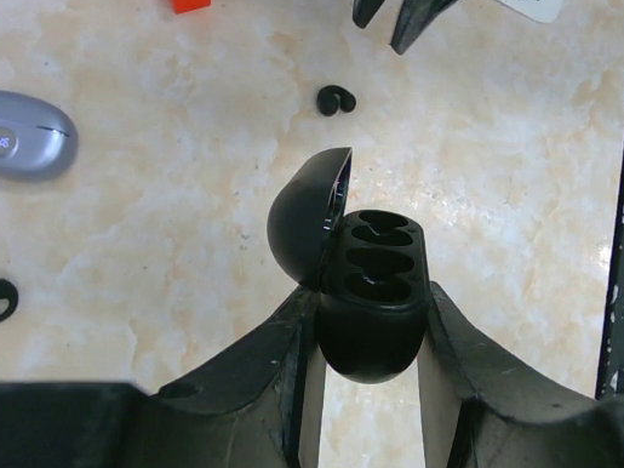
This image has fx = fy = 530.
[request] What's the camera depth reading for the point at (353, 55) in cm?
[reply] Around 37.1 centimeters.
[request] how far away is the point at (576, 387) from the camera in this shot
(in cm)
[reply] I'd estimate 35.2 centimeters.
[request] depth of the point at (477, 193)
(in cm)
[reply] About 36.6 centimeters.
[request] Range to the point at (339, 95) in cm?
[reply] Around 35.8 centimeters.
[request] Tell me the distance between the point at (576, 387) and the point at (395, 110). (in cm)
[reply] Around 23.4 centimeters.
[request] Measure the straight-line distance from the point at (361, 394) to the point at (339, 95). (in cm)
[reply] Around 19.9 centimeters, point to point.
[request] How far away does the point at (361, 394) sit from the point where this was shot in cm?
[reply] That's 33.0 centimeters.
